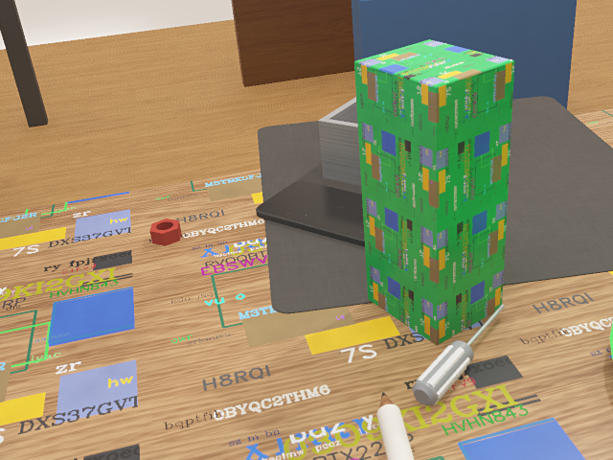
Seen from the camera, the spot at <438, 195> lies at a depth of 18 in.
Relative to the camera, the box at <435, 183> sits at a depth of 18 in.
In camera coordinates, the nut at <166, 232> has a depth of 27 in.
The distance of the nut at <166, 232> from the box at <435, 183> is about 12 in.
